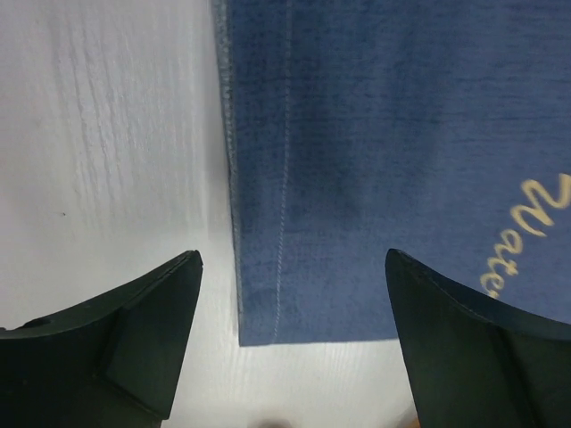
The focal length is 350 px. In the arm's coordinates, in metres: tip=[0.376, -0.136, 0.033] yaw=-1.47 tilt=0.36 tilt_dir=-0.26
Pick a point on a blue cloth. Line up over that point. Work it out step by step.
Blue cloth: pixel (391, 124)
Going straight down, the gripper lands at: (287, 236)
Gap right in the picture: about 0.042 m
Gap up in the picture: about 0.052 m
Picture right, in the arm's axes = (cos(yaw), sin(yaw)) = (cos(-1.47), sin(-1.47)) = (0.101, -0.995)
Picture up, in the arm's axes = (-sin(yaw), cos(yaw)) = (0.995, 0.101)
Move = gap right * picture right + gap up * picture up = 0.042 * (0.101, -0.995) + 0.052 * (0.995, 0.101) = (0.056, -0.037) m
New position = tip + move = (0.376, -0.136) + (0.056, -0.037) = (0.432, -0.173) m
Length of the move = sqrt(0.056^2 + (-0.037)^2) = 0.067 m
Lined up to begin with (within 0.02 m)? 0.067 >= 0.02, so no
